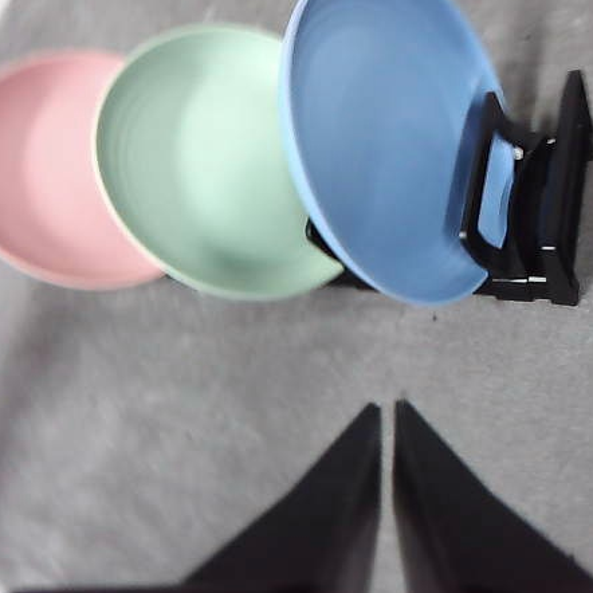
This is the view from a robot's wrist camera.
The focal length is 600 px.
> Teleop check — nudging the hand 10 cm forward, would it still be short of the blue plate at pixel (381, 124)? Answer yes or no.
Yes.
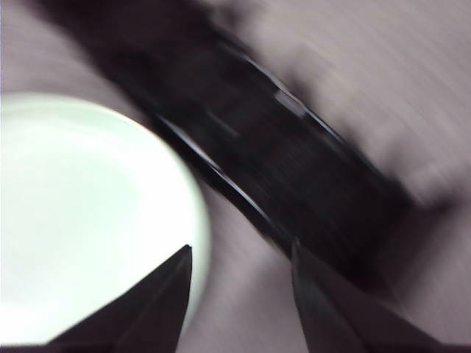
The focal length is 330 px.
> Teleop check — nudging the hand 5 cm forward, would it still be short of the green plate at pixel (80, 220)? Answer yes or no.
Yes.
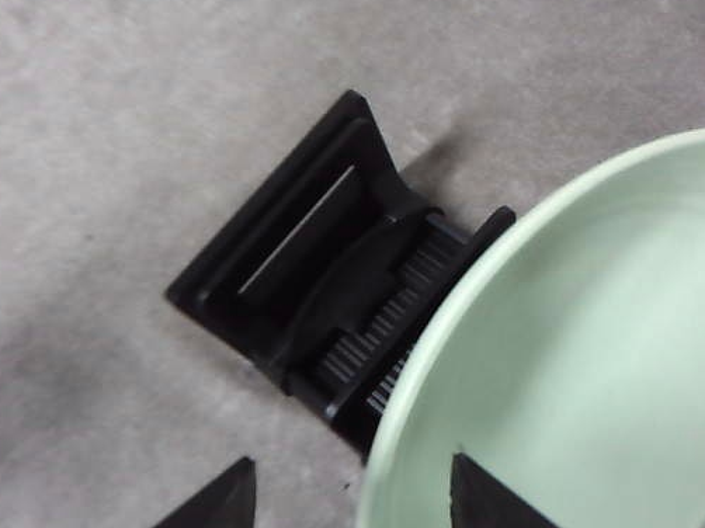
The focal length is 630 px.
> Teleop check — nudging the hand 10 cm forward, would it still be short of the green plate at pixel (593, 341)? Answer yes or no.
No.
